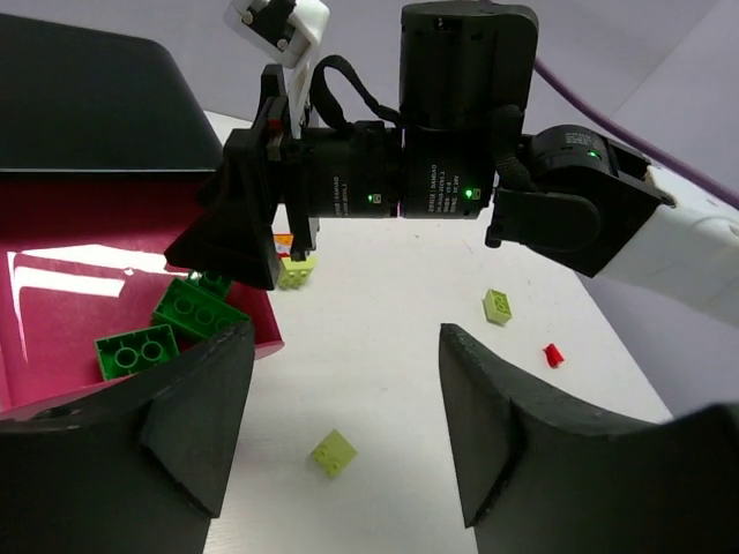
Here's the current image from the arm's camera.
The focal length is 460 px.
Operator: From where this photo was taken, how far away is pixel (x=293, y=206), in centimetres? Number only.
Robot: 26.5
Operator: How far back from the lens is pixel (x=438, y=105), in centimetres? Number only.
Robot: 23.2
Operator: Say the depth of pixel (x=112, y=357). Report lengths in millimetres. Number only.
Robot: 291
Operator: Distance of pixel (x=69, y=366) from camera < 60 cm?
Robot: Yep.
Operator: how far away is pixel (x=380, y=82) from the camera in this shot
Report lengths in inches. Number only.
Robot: 29.6
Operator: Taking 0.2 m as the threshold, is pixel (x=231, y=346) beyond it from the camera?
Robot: Nope.
